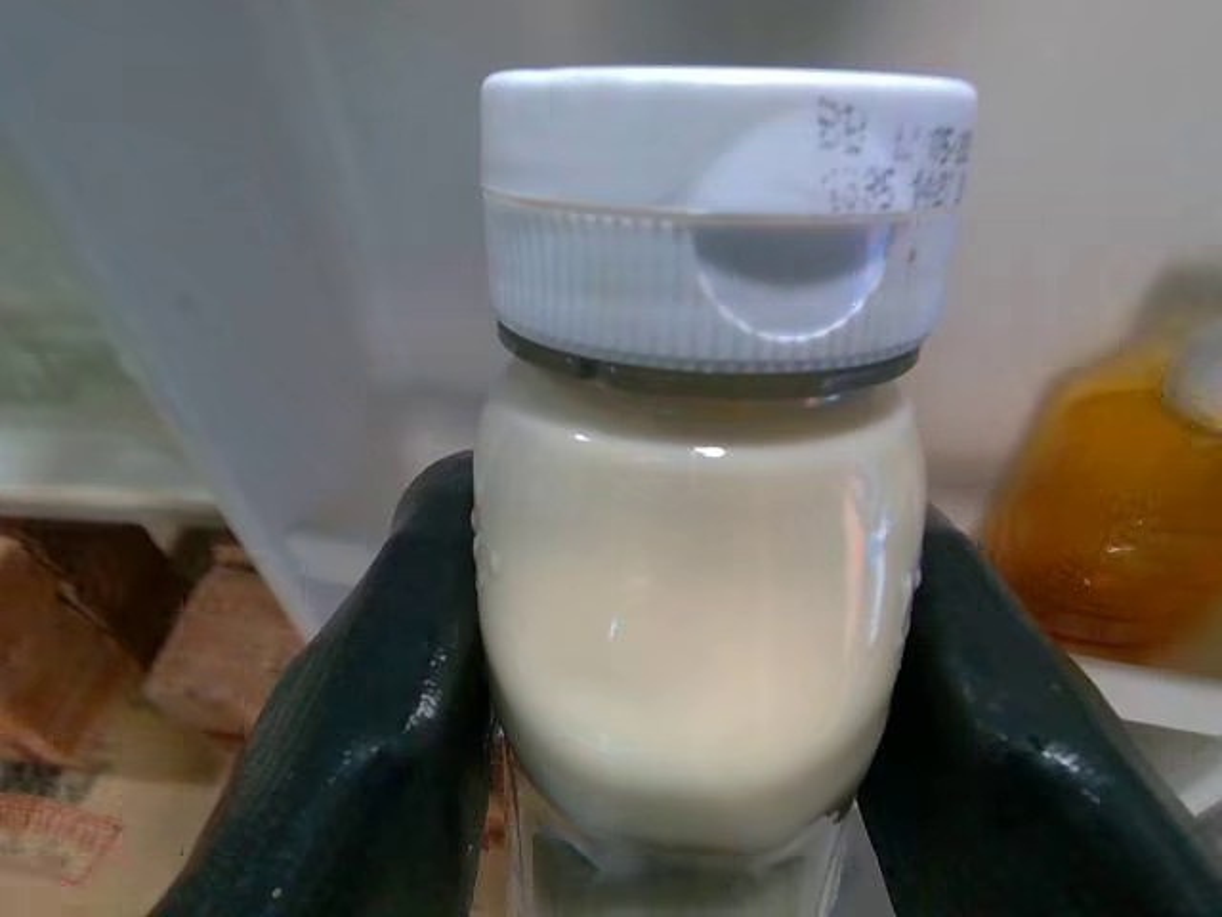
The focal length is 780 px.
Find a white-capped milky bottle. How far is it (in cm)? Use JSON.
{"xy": [718, 243], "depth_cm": 5.5}
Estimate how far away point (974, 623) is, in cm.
6.2
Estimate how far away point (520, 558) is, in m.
0.062
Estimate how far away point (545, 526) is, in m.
0.060
